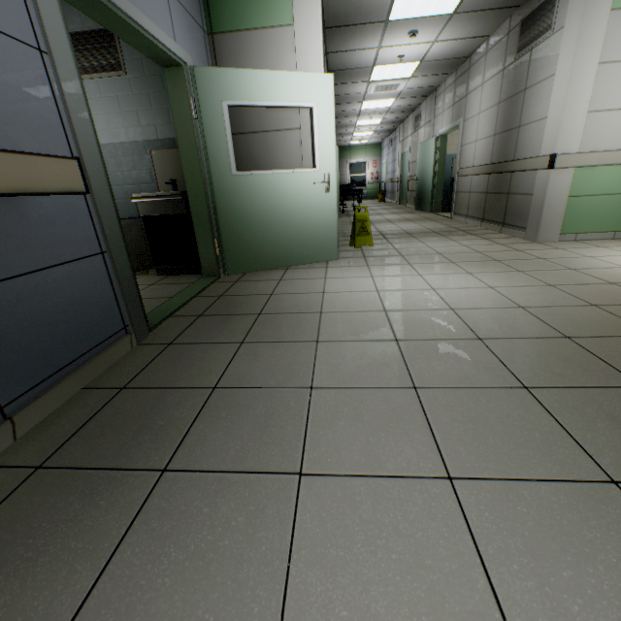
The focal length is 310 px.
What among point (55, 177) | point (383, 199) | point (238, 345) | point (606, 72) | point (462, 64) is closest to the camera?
point (55, 177)

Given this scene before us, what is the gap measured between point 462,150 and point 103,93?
686 cm

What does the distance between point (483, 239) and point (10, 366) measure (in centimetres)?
564

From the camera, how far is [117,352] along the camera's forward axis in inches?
76.2

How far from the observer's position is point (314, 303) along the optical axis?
2.68 metres

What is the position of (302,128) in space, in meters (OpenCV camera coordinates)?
(-0.10, -2.19, 3.74)

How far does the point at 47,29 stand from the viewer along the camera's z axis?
1.51 metres

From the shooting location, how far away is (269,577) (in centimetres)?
80

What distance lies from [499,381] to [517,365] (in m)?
0.22

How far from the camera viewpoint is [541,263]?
3.43 metres

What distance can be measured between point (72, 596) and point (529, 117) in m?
6.45

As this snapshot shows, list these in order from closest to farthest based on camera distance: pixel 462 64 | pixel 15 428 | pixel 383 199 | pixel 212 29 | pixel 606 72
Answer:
pixel 15 428, pixel 212 29, pixel 606 72, pixel 462 64, pixel 383 199

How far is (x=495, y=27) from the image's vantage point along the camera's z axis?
5.31m

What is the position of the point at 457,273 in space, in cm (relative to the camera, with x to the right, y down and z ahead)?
(155, -39, 327)

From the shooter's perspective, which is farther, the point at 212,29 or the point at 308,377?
the point at 212,29

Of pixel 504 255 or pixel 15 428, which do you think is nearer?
pixel 15 428

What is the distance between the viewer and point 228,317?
2.48 meters

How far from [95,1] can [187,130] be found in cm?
122

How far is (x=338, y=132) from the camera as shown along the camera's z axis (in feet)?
47.7

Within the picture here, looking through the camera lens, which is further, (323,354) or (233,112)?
(233,112)

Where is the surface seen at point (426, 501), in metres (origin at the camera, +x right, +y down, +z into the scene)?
(0.36, 0.59, 0.96)

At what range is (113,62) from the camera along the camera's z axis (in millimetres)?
3617

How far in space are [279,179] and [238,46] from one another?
62.3 inches
